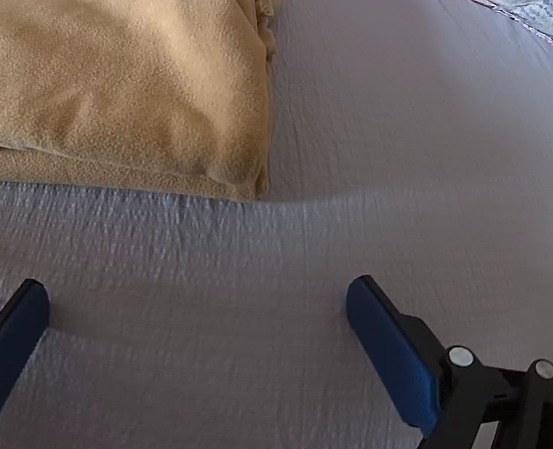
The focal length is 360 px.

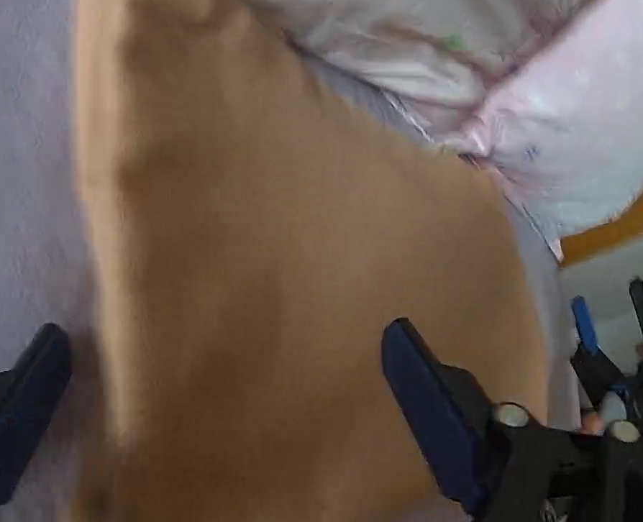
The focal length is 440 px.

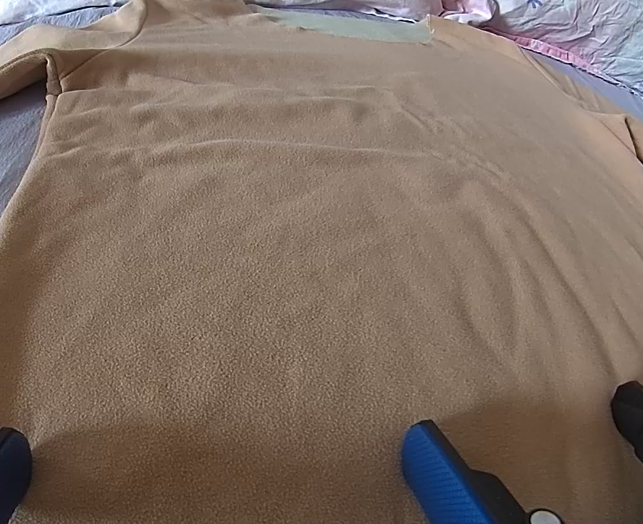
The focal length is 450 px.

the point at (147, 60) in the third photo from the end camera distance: 13 cm
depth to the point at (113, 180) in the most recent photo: 16 cm
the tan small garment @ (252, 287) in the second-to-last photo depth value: 17 cm
